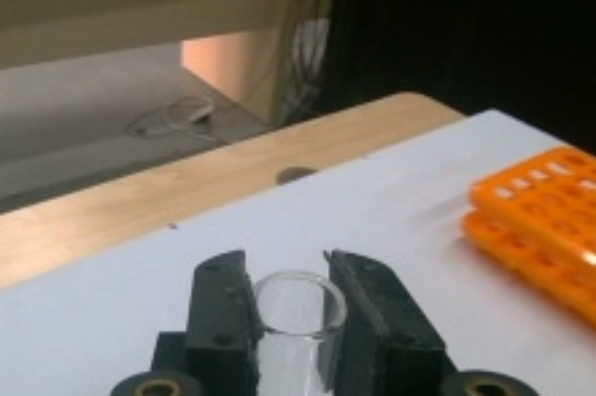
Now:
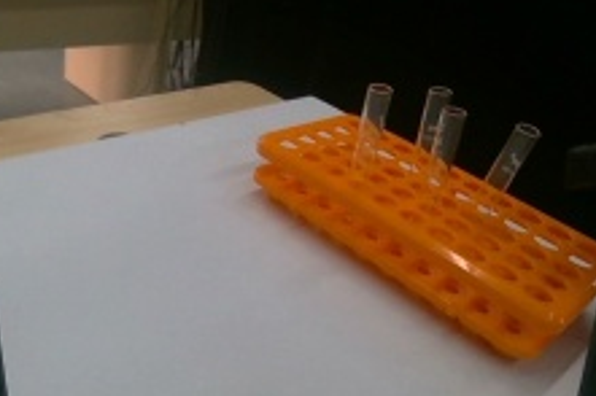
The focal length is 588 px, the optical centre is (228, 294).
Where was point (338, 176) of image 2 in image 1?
[563, 229]
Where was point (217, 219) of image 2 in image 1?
[426, 278]
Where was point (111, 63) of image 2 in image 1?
[230, 50]
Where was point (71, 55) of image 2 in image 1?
[189, 45]
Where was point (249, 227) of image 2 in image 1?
[462, 286]
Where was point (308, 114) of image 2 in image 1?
[499, 136]
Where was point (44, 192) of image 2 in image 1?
[246, 253]
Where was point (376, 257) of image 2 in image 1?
out of view
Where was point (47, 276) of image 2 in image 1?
hidden
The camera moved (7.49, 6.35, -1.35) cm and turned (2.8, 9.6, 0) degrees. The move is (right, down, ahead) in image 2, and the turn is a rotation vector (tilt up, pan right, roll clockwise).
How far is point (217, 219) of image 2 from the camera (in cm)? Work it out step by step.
Match in image 1: (426, 278)
Lens distortion: small
With the camera's turn undone = (426, 278) rotated by (-2.8, -9.6, 0) degrees = (321, 307)
Disparity in x = 321 - 217 = 104 px
Pixels from centre = 321 - 228 = 93 px
Depth = (focal length * move right - pixels from centre * move ahead) / disparity = (588 * 7.49 - 93 * (-1.35)) / 104 = (4404.12 - (-125.55)) / 104 = 4529.67 / 104 = 43.6 cm
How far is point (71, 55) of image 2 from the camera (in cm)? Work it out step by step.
Match in image 1: (189, 45)
Lens distortion: small
With the camera's turn undone = (189, 45) rotated by (-2.8, -9.6, 0) degrees = (90, 72)
Disparity in x = 90 - 71 = 19 px
Pixels from centre = 90 - 228 = -138 px
Depth = (focal length * move right - pixels from centre * move ahead) / disparity = (588 * 7.49 - (-138) * (-1.35)) / 19 = (4404.12 - 186.3) / 19 = 4217.82 / 19 = 222.0 cm
